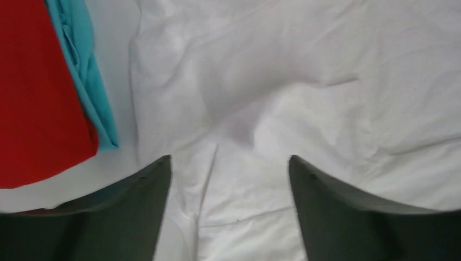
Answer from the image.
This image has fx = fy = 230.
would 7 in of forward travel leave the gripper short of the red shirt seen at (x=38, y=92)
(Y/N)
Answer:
N.
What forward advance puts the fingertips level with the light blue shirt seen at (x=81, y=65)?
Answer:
5.3 in.
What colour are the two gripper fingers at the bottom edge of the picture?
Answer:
Black or dark grey
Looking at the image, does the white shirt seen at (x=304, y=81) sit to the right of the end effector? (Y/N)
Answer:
Y.
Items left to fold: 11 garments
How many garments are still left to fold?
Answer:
There are 11 garments left to fold.
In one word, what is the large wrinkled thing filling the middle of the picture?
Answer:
Cloth
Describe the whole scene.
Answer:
A large piece of white fabric with creases and folds fills most of the view. At the upper left are a red item and a teal one, partly cut off by the frame. Two blurry gripper fingers reach in from the bottom.
